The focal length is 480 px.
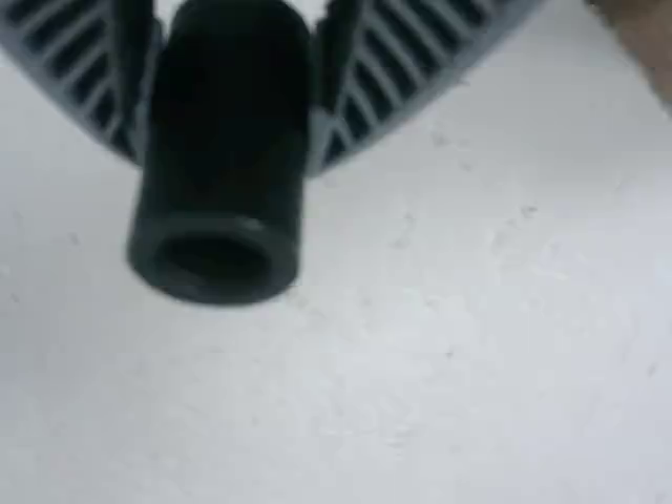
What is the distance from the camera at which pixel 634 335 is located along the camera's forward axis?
23.8 centimetres

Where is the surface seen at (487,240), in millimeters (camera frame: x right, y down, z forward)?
(89, -2, 271)

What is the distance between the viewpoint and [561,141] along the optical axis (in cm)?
26.7

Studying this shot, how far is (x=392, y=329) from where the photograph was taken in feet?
0.855

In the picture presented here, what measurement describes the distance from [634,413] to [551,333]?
0.049 metres

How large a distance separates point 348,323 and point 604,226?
0.150 metres

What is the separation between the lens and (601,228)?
0.862ft

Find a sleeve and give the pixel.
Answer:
(221, 179)

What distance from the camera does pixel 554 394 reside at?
0.765 ft

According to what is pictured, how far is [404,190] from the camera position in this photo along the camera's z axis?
0.282 meters

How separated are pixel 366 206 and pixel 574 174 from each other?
0.383 feet

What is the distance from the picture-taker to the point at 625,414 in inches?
8.69

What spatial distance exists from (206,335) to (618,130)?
0.843 feet

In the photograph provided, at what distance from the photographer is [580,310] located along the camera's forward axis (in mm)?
250

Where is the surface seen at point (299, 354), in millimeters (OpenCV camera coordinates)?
(-17, 60, 263)
